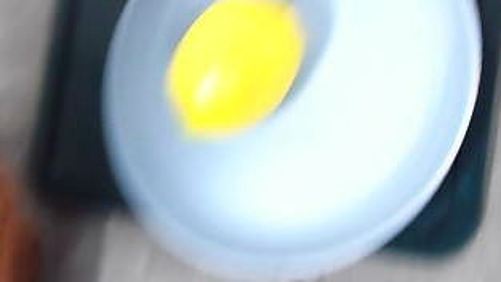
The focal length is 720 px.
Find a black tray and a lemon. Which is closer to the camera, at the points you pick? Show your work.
Black tray: pixel (72, 178), depth ~ 42.6 cm
Lemon: pixel (236, 60), depth ~ 33.0 cm
Depths: 33.0 < 42.6
Closer: lemon
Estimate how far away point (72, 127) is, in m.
0.432
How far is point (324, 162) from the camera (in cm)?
36.1
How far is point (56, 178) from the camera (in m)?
0.430
